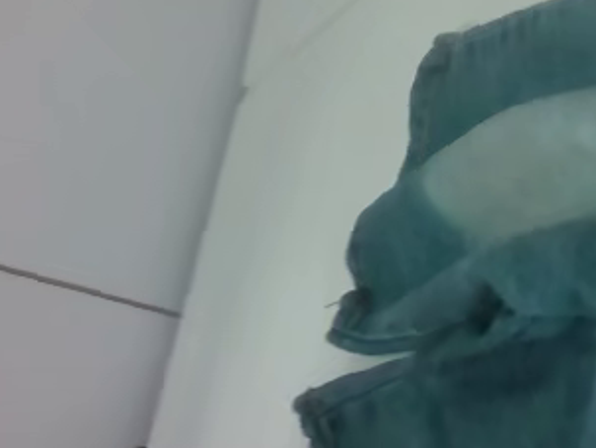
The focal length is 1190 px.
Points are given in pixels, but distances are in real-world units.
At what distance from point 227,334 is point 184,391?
0.08 meters

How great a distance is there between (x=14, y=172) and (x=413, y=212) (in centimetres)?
45.9

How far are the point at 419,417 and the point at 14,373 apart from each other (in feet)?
1.53

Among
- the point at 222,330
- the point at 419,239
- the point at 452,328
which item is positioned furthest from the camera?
the point at 222,330

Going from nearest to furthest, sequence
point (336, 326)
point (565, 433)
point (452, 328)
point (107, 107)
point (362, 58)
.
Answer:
point (565, 433)
point (452, 328)
point (336, 326)
point (362, 58)
point (107, 107)

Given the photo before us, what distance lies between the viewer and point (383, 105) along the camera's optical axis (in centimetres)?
68.8

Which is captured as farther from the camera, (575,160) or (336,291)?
(336,291)

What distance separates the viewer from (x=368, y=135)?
0.69 m

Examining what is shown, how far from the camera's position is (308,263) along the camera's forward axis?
0.73 metres

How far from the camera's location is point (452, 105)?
22.29 inches

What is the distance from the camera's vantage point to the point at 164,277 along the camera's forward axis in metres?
0.97

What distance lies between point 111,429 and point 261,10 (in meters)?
0.36

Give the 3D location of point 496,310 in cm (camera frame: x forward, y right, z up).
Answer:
(45.4, 7.6, -3.4)

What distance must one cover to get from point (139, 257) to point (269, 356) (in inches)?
9.91

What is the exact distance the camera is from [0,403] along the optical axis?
2.964 ft

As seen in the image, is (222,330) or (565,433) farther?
(222,330)

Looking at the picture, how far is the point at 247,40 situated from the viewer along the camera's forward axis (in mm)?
1029

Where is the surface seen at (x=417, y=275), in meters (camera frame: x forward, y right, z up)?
(0.559, 0.056, -0.024)

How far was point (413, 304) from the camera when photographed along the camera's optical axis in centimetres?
51.6

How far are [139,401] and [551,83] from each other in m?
0.55

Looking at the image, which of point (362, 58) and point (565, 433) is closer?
point (565, 433)

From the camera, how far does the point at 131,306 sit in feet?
3.13

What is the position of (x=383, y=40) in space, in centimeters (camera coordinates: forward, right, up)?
(72.1, 5.2, 11.1)
